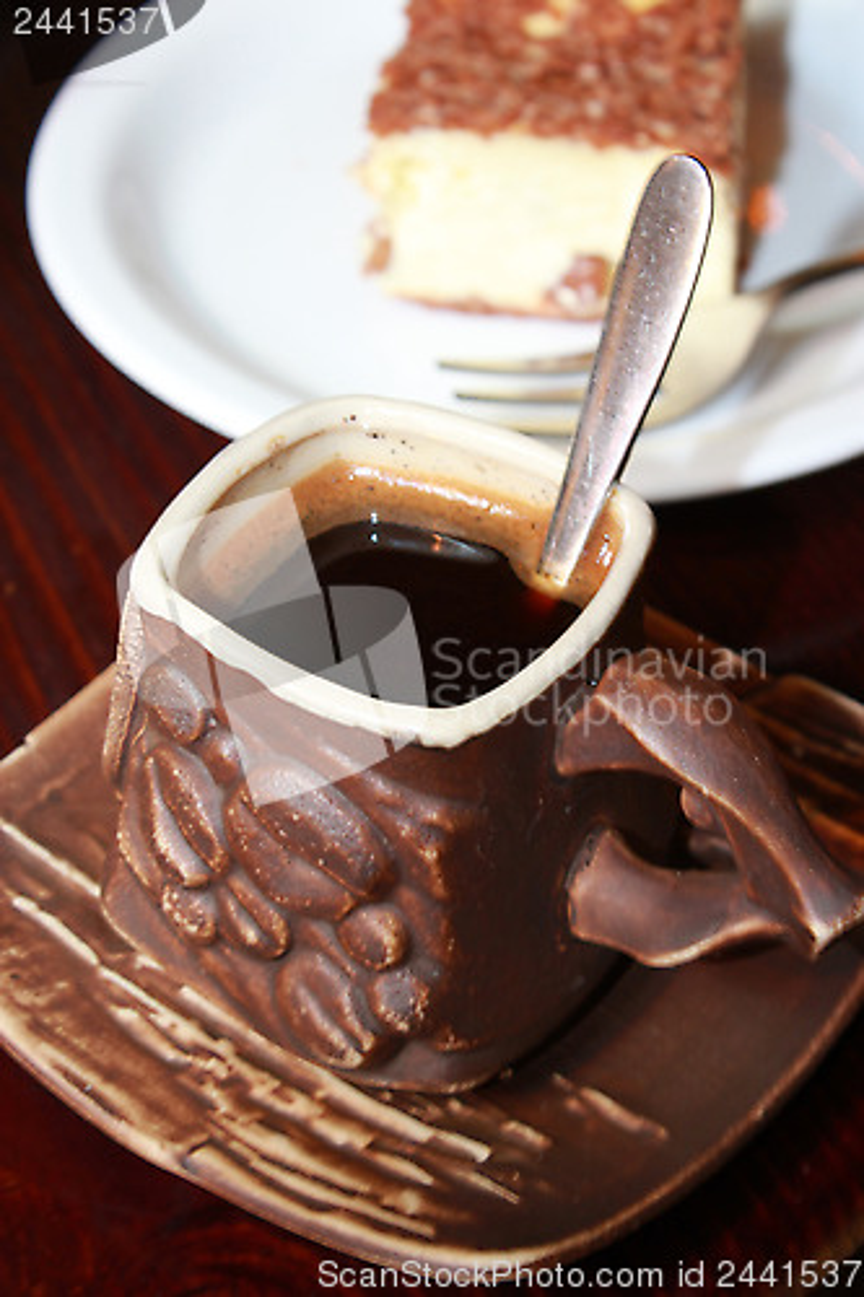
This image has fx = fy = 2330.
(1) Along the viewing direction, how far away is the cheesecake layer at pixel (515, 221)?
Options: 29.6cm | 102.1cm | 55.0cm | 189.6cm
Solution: 55.0cm
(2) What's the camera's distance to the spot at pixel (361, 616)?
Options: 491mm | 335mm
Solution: 335mm
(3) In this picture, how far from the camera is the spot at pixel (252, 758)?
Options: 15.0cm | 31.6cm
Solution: 31.6cm
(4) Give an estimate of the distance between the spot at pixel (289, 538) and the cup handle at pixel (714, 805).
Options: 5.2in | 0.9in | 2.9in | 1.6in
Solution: 2.9in
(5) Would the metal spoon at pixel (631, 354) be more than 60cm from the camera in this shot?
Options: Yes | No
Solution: No
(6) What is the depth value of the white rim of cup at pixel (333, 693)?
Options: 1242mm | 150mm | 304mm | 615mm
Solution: 304mm
